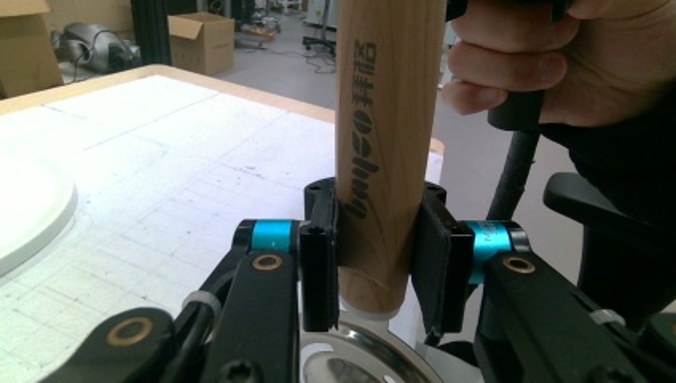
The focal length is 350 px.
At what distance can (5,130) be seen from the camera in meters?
0.38

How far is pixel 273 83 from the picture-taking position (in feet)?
8.65

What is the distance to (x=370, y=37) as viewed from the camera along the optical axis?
0.07 meters

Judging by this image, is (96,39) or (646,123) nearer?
(646,123)

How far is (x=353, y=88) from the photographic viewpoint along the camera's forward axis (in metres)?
0.08

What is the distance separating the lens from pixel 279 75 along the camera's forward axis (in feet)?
9.32

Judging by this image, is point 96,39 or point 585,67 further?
point 96,39

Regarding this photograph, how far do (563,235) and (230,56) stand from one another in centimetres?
257.4

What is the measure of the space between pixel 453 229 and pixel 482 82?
0.10 metres

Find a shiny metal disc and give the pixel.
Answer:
[359,363]

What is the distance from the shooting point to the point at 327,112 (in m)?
0.58

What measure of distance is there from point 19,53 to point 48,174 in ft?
6.68

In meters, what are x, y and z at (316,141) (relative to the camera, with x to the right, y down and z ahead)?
(-0.030, -0.069, 0.477)

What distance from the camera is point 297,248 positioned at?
0.250 feet

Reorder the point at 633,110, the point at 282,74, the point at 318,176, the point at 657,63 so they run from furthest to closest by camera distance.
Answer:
the point at 282,74 → the point at 318,176 → the point at 633,110 → the point at 657,63

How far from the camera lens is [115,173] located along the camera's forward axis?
0.34m

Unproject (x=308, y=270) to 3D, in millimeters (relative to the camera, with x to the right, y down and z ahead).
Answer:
(-6, 17, 74)

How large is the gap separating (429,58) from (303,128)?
43.8cm
